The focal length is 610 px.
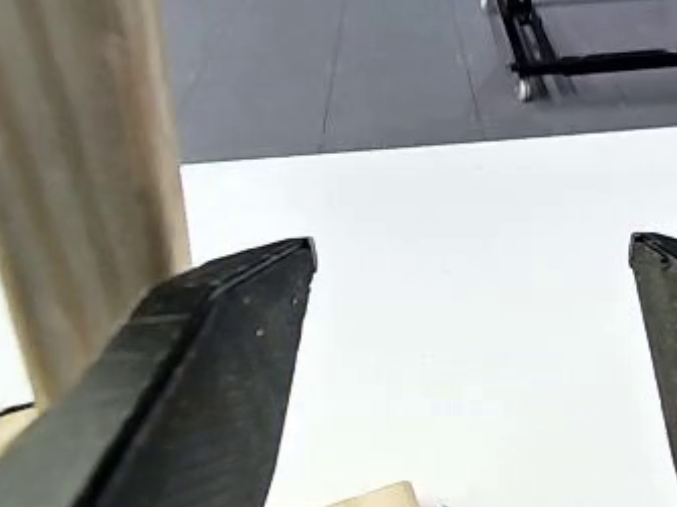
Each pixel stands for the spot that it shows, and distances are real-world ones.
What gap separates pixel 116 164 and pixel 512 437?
204 millimetres

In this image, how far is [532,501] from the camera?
225 mm

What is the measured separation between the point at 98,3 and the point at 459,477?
0.690 feet

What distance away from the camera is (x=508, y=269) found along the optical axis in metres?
0.317

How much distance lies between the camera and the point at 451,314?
0.302 metres

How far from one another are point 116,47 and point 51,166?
18 millimetres

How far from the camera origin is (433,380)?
0.274 metres

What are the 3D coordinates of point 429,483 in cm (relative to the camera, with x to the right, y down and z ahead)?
(3.5, 8.9, 23.9)

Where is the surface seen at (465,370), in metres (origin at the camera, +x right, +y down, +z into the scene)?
(0.057, 0.053, 0.274)

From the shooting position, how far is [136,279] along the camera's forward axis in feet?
0.317

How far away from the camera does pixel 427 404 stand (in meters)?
0.266

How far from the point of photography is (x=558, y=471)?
0.757 feet

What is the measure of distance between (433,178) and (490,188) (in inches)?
1.50

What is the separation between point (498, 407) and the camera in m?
0.257

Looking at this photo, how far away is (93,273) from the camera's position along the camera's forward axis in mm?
95

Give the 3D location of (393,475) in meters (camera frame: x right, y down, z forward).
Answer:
(0.022, 0.087, 0.245)

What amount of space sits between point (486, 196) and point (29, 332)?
0.988 ft
